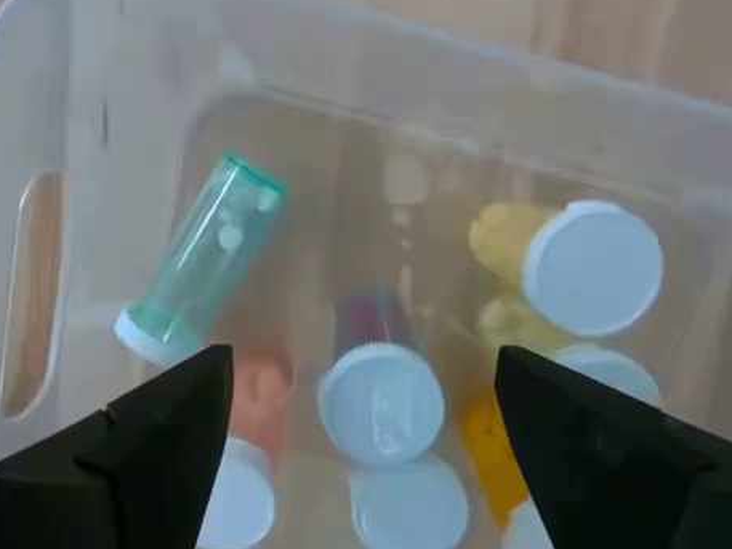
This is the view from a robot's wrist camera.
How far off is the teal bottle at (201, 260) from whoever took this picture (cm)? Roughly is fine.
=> 15 cm, roughly.
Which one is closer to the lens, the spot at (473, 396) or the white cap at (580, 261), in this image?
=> The closer one is the white cap at (580, 261).
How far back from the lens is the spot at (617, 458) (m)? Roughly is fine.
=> Approximately 0.07 m.
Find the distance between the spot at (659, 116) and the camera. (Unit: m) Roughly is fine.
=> Looks like 0.17 m.
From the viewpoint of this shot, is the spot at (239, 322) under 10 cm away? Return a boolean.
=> false
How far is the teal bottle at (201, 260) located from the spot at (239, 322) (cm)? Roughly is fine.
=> That's roughly 3 cm.
